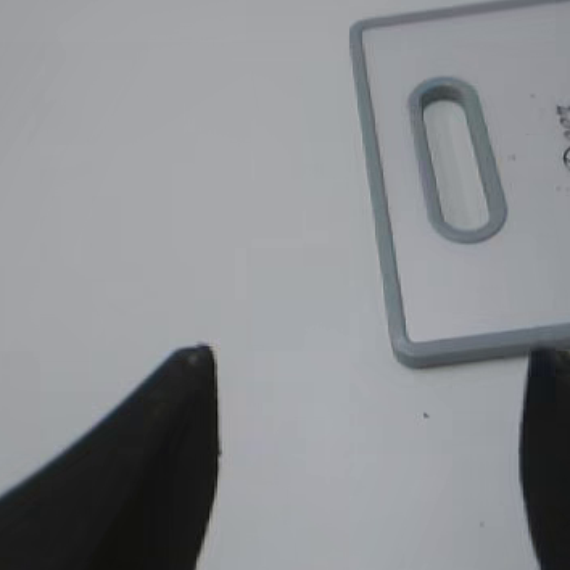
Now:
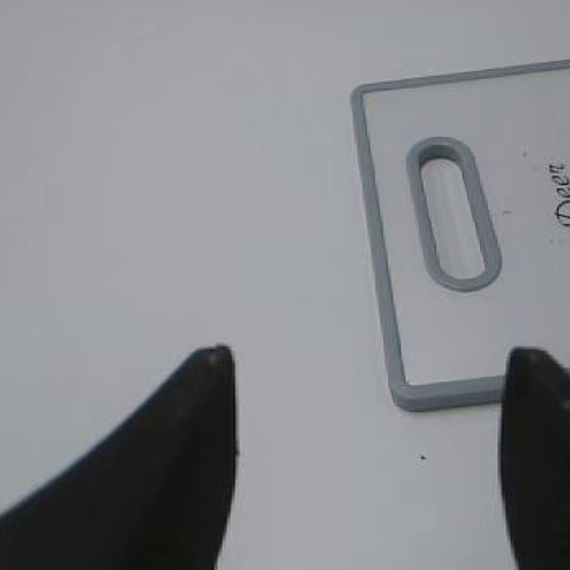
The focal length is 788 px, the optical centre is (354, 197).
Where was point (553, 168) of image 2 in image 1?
[561, 109]
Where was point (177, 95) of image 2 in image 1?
[166, 33]
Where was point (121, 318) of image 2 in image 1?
[116, 273]
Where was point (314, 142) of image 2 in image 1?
[311, 83]
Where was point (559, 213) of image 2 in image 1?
[567, 158]
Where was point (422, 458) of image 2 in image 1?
[426, 415]
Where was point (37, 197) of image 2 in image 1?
[24, 145]
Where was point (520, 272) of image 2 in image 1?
[526, 222]
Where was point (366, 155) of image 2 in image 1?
[365, 97]
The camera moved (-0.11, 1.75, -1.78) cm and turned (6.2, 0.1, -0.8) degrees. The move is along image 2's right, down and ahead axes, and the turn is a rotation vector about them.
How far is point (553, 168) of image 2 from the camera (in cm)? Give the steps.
In image 1: (561, 109)
Lens distortion: small
With the camera's turn undone = (561, 109) rotated by (-6.2, -0.1, 0.8) degrees = (559, 198)
Shift in y = 198 − 168 = 30 px
Pixels from centre = 198 − 197 = 1 px
Depth = (focal length × move down − pixels from centre × move ahead) ÷ shift = (788 × 1.75 − 1 × (-1.78)) ÷ 30 = (1379 − (-1.78)) ÷ 30 = 1380.78 ÷ 30 = 46.0 cm
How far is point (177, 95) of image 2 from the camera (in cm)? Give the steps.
In image 1: (166, 33)
Lens distortion: small
With the camera's turn undone = (166, 33) rotated by (-6.2, -0.1, 0.8) degrees = (169, 118)
Shift in y = 118 − 95 = 23 px
Pixels from centre = 118 − 197 = -79 px
Depth = (focal length × move down − pixels from centre × move ahead) ÷ shift = (788 × 1.75 − (-79) × (-1.78)) ÷ 23 = (1379 − 140.62) ÷ 23 = 1238.38 ÷ 23 = 53.8 cm
